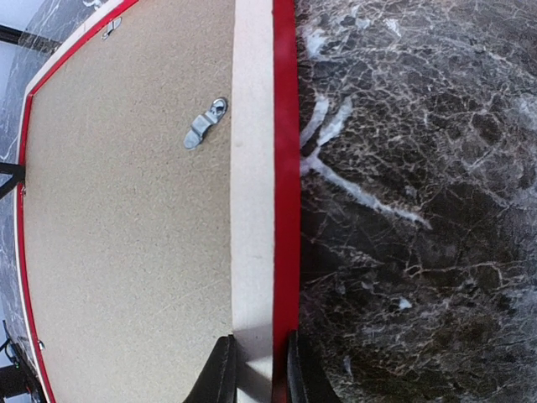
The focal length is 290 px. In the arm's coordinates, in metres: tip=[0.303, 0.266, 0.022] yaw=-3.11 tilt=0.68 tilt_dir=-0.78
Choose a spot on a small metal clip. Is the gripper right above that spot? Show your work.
Small metal clip: at (202, 123)
Where the gripper would land: (262, 347)
Error right in the picture ≈ -0.027 m
Error up in the picture ≈ 0.084 m
Picture right, in the arm's axes = (cos(yaw), sin(yaw)) = (cos(-3.11), sin(-3.11)) = (-1.000, -0.032)
Picture up, in the arm's axes = (-sin(yaw), cos(yaw)) = (0.032, -1.000)
Move = error right × picture right + error up × picture up = -0.027 × (-1.000, -0.032) + 0.084 × (0.032, -1.000) = (0.030, -0.083) m
New position = tip + move = (0.303, 0.266) + (0.030, -0.083) = (0.333, 0.183) m
Distance to move = √(0.030² + (-0.083)²) = 0.088 m
Lined up (within 0.02 m)? 0.088 ≥ 0.02, so no
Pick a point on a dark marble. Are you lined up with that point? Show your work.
Dark marble: at (418, 88)
Where the gripper would land: (262, 347)
Error right in the picture ≈ 0.053 m
Error up in the picture ≈ 0.088 m
Picture right, in the arm's axes = (cos(yaw), sin(yaw)) = (cos(-3.11), sin(-3.11)) = (-1.000, -0.032)
Picture up, in the arm's axes = (-sin(yaw), cos(yaw)) = (0.032, -1.000)
Move = error right × picture right + error up × picture up = 0.053 × (-1.000, -0.032) + 0.088 × (0.032, -1.000) = (-0.050, -0.090) m
New position = tip + move = (0.303, 0.266) + (-0.050, -0.090) = (0.253, 0.176) m
Distance to move = √((-0.050)² + (-0.090)²) = 0.103 m
Lined up (within 0.02 m)? 0.103 ≥ 0.02, so no
